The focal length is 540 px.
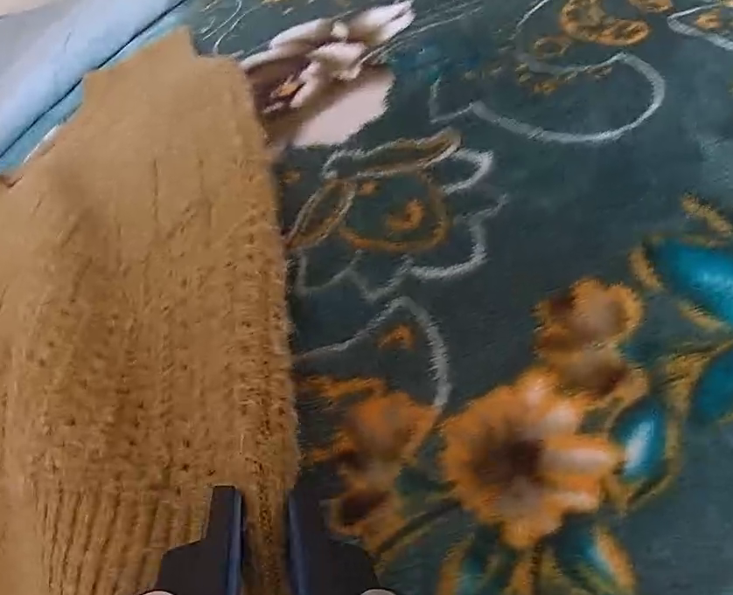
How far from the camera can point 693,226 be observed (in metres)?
0.134

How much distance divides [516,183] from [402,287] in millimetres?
51

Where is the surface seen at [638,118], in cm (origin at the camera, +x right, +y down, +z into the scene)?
(9.6, -6.3, 16.2)

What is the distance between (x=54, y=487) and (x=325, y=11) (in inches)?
12.57

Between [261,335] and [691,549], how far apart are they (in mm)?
128

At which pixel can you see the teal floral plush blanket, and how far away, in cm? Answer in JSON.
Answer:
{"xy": [610, 217], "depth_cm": 14.7}

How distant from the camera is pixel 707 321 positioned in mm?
120

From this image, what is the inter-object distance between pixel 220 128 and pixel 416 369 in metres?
0.158

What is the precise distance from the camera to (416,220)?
0.578 ft

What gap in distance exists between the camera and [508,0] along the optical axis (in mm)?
236

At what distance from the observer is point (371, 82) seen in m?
0.237

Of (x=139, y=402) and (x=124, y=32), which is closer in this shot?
(x=139, y=402)

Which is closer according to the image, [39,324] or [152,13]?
[39,324]

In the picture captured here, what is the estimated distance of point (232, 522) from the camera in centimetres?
9.6

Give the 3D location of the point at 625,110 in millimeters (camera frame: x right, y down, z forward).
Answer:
(94, -67, 166)

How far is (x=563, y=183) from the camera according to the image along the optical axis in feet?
0.524

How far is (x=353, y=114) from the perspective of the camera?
22.6 cm

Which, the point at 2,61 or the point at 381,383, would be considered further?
the point at 2,61
